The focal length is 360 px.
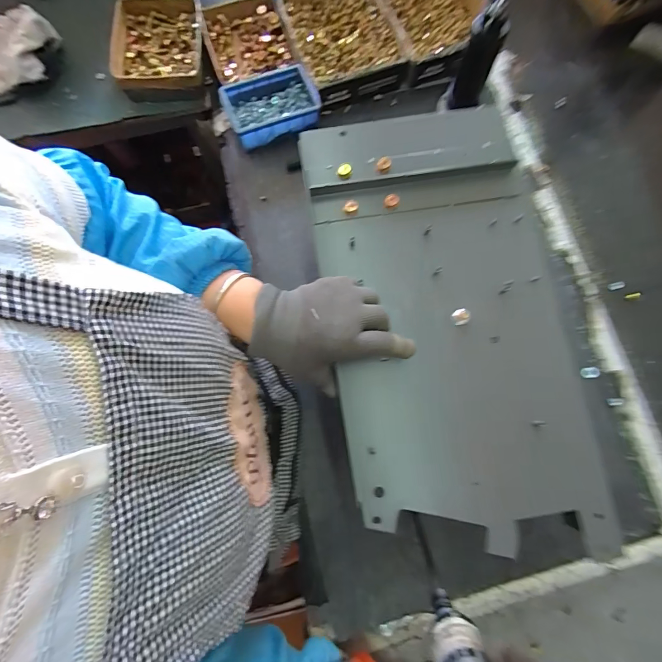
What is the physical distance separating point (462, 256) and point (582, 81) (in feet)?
1.830

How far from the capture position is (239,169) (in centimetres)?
60.4

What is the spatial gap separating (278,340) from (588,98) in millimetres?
760

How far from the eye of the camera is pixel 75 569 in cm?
17.2

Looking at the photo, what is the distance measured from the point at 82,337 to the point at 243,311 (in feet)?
0.504

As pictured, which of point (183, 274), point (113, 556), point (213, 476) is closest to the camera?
point (113, 556)

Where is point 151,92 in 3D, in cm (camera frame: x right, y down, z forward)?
(-31.0, -41.2, 62.3)

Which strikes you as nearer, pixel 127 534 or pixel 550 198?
pixel 127 534

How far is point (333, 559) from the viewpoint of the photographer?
0.486 metres

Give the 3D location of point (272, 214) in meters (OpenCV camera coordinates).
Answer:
(-0.096, -0.190, 0.585)

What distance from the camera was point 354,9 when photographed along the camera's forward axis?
62.4 cm

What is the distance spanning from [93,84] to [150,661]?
32.21 inches

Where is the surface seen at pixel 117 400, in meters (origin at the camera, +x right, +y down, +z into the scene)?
(-0.116, 0.038, 0.196)

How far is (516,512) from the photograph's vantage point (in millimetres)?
351

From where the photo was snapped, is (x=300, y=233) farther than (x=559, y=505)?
Yes

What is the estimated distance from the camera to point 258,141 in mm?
583

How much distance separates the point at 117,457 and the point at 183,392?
54mm

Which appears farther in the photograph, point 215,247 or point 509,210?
point 509,210

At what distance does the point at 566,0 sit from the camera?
689 millimetres

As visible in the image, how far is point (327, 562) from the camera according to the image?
0.485 meters

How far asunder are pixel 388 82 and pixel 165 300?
23.03 inches

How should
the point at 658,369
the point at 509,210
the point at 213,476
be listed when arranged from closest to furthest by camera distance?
the point at 213,476
the point at 509,210
the point at 658,369

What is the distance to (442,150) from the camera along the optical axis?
1.392 ft
